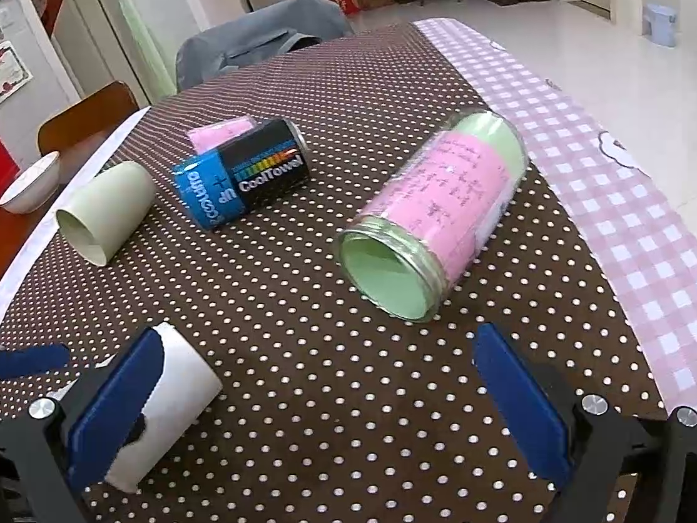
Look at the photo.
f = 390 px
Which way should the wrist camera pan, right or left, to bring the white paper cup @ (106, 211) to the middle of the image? left
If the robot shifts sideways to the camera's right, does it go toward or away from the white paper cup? away from
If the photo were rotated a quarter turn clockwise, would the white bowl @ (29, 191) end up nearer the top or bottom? top
